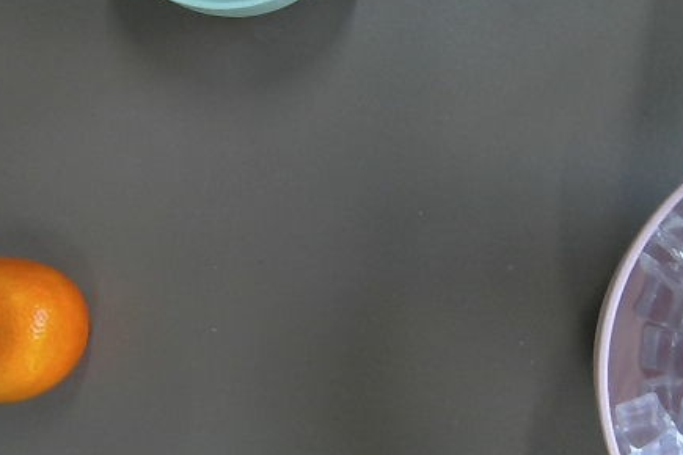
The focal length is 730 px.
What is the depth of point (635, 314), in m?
0.341
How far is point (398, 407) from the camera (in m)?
0.373
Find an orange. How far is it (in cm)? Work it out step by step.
Location: (7, 327)
Edge pixels: (7, 258), (7, 402)
Apparent span = 402 - 258 = 144 px
True span ~ 7.0 cm
Distance from the camera = focal length * true span / apparent span = 730 * 7.0 / 144 = 35.5 cm
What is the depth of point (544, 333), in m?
0.366
